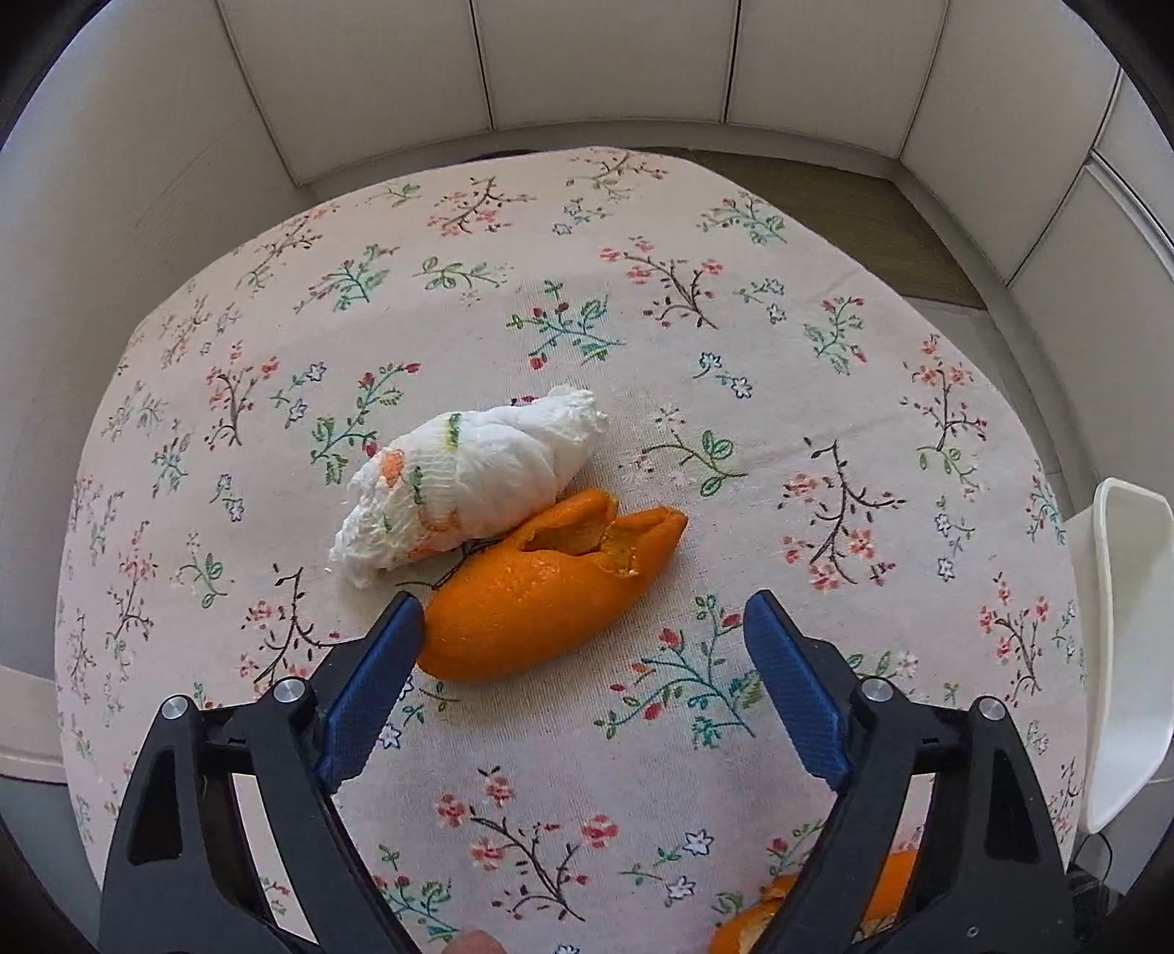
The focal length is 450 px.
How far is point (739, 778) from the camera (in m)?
0.109
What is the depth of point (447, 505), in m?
0.116
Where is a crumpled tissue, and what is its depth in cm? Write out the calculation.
Location: (469, 478)
Opposite edges: (438, 415), (486, 538)
Apparent size = sqrt((486 - 438)^2 + (538 - 415)^2) = 132 px
True size: about 3.6 cm
Depth = focal length * true size / apparent size = 450 * 3.6 / 132 = 12.3 cm
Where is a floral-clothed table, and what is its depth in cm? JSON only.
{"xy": [660, 352], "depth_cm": 16.2}
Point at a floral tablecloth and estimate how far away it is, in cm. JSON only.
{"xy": [660, 309], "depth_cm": 17.0}
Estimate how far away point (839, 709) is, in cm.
6.5
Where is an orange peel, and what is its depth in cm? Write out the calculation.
Location: (543, 595)
Opposite edges: (513, 531), (586, 641)
Apparent size = sqrt((586 - 513)^2 + (641 - 531)^2) = 132 px
True size: about 3.6 cm
Depth = focal length * true size / apparent size = 450 * 3.6 / 132 = 12.3 cm
